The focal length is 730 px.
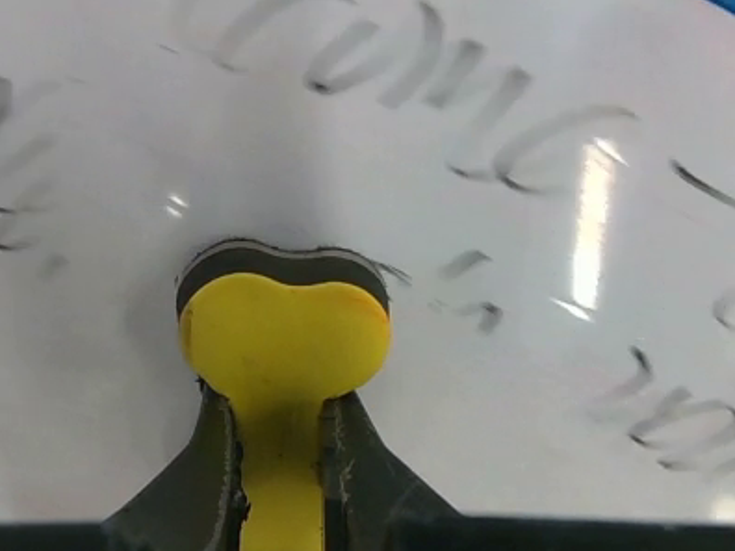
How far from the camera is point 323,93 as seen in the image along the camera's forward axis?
0.130m

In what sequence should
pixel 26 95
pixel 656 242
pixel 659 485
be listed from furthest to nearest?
pixel 659 485 → pixel 656 242 → pixel 26 95

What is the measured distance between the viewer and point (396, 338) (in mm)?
152

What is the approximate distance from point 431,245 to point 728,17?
0.229ft

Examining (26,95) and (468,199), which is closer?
(26,95)

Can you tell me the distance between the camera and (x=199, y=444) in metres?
0.105

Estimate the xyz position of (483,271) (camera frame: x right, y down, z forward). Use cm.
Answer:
(2.3, -0.1, 15.1)

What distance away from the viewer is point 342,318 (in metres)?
0.123

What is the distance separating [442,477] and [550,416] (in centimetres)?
2.8

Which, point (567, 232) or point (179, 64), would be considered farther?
point (567, 232)

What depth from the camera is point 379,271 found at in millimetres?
142

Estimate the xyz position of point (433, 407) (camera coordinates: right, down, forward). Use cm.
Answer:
(1.4, 2.9, 16.1)

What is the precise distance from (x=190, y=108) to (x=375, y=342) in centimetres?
5.1

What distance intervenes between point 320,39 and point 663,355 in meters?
0.105

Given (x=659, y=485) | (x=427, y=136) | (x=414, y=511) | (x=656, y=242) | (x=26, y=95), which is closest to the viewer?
(x=414, y=511)

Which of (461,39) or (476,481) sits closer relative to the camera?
(461,39)

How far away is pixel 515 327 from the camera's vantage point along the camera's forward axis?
0.520 feet

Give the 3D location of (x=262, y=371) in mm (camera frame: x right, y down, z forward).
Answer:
(-18, 17, 124)

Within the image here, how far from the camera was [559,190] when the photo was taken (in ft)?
0.488

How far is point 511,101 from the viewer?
13.9 cm

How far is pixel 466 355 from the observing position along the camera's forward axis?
158mm

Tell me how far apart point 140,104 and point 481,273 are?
7.4 cm

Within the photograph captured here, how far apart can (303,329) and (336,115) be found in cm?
3.9
